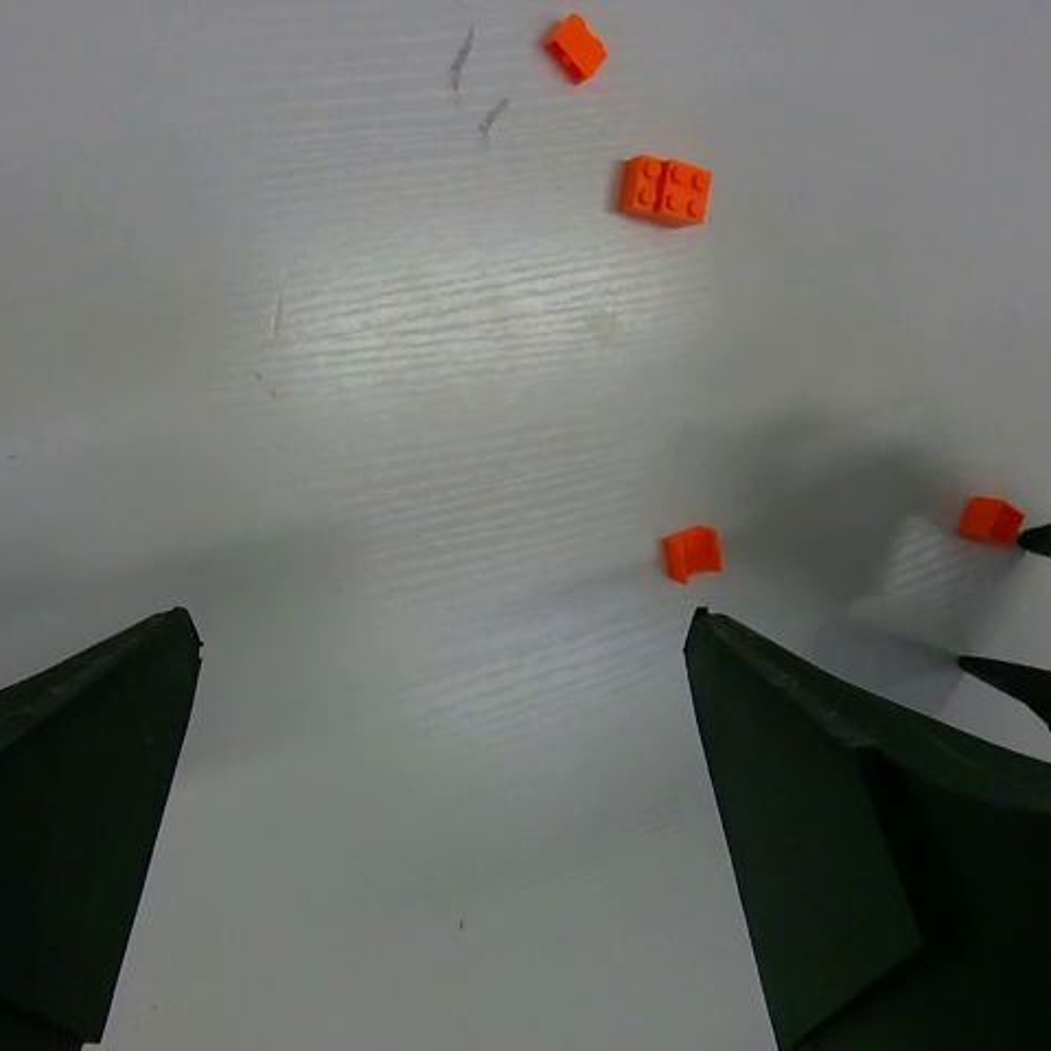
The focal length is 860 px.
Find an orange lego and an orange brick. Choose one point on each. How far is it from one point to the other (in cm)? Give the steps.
Orange lego: at (695, 548), depth ≈ 29.4 cm
Orange brick: at (990, 520), depth ≈ 34.4 cm
Difference across the image ≈ 13.3 cm
Depth difference = 34.4 - 29.4 = 5.0 cm
Total distance = √(difference across the image² + depth difference²) = √(13.3² + 5.0²) = 14.2 cm
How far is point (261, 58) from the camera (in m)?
0.222
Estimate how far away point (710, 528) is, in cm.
29.8
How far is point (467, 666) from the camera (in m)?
0.275
